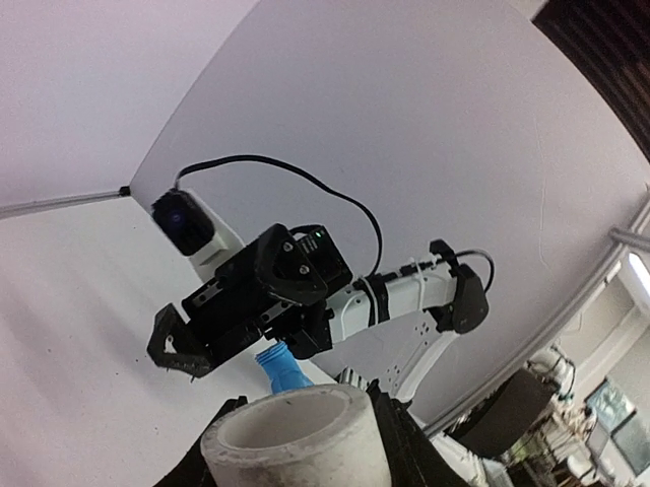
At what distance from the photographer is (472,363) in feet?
2.476

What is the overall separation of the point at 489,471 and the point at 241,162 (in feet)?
4.716

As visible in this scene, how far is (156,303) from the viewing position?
58.9 centimetres

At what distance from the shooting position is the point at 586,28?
1.370m

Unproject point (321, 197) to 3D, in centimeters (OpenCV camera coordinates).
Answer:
(1.1, -8.9, 75.9)

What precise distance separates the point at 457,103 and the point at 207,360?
677 millimetres

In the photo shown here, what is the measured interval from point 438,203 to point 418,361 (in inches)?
13.32

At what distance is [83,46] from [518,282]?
0.981 metres

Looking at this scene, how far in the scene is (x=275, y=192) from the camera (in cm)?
77.5

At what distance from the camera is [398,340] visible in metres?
0.793

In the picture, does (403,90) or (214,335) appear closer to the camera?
(214,335)

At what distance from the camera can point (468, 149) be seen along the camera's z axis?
0.673 metres

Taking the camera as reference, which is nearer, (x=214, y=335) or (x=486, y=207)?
(x=214, y=335)

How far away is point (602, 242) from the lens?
0.638 metres

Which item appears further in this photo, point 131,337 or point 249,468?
point 131,337

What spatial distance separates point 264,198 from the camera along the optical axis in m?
0.782

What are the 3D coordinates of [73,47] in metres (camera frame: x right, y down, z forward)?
(-0.384, -0.302, 0.396)
